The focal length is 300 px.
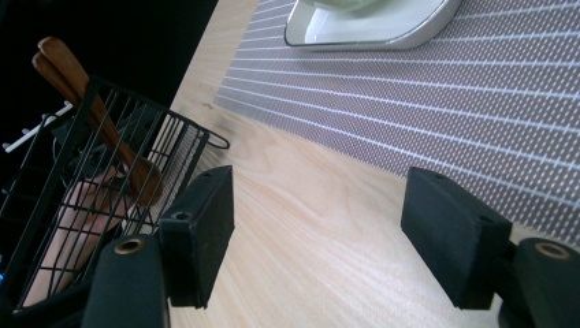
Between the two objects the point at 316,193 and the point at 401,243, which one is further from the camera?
the point at 316,193

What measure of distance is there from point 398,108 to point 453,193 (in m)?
0.097

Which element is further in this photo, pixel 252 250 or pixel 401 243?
pixel 252 250

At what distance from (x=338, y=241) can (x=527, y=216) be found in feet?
0.288

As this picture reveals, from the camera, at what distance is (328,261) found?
16.9 centimetres

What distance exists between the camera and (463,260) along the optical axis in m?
0.070

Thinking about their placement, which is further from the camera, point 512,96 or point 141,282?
point 512,96

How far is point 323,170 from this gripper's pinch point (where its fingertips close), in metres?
0.084

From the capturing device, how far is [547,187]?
0.106 metres

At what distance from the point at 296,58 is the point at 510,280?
242mm

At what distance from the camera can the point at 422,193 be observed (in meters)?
0.090

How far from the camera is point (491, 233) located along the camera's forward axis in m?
0.064

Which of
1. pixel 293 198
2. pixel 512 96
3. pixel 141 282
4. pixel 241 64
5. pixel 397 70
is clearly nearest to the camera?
pixel 141 282

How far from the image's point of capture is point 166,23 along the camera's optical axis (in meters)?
1.042

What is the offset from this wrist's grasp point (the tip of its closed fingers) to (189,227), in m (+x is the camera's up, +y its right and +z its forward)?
(-0.008, -0.031, -0.046)

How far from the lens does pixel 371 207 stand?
0.159m

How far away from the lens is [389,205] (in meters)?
0.152

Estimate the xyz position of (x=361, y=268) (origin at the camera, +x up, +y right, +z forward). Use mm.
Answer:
(-54, 37, 152)

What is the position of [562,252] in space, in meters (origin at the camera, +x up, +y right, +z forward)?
(-0.018, 0.055, 0.060)

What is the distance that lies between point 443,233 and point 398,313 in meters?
0.072

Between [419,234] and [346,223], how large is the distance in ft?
0.254

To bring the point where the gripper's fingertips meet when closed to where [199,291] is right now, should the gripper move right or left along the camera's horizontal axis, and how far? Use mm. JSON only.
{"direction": "left", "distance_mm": 31}

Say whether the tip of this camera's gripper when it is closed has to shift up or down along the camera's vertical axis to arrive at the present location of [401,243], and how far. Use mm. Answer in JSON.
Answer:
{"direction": "down", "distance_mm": 31}

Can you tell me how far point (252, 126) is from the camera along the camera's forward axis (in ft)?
0.944

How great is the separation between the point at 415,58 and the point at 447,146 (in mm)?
60

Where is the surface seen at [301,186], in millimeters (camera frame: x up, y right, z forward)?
(-16, 8, 207)

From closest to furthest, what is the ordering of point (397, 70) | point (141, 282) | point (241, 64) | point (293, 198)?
point (141, 282)
point (397, 70)
point (293, 198)
point (241, 64)
